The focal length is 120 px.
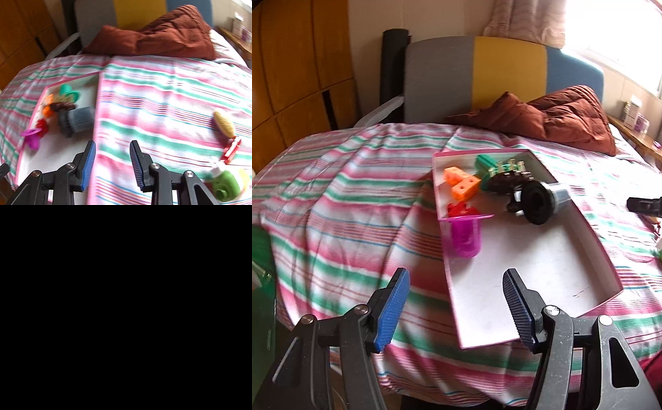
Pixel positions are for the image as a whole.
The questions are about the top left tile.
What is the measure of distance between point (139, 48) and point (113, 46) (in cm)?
8.2

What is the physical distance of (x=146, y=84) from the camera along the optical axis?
0.274m

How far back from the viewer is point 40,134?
0.210 metres

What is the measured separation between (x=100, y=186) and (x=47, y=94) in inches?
11.46

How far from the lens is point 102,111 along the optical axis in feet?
0.779

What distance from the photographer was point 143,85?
27.6cm

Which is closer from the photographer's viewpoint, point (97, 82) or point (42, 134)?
point (42, 134)

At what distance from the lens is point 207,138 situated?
0.179 metres

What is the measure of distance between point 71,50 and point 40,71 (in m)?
0.523

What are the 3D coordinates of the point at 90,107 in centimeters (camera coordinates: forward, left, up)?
(19.7, 6.1, -0.9)

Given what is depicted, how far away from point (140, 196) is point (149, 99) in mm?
185

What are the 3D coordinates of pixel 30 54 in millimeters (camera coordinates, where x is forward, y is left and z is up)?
(796, 907, 505)

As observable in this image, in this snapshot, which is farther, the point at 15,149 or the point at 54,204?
the point at 15,149

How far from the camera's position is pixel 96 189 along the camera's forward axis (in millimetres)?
139

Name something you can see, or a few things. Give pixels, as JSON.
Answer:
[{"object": "red clip", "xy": [230, 150]}, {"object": "green toy", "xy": [227, 186]}]

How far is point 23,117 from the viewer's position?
27.7 centimetres

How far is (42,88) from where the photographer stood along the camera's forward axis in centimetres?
35.3

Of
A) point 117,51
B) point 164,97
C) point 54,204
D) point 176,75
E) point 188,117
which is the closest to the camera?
point 54,204
